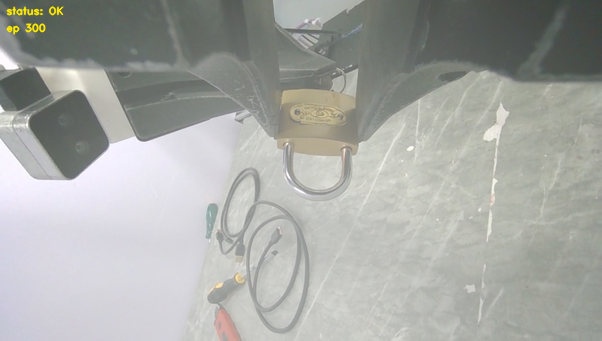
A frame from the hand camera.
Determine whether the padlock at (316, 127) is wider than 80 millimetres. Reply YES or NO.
NO
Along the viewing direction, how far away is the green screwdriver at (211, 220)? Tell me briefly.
736 millimetres from the camera.
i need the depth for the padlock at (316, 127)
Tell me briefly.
I'd estimate 135 millimetres.
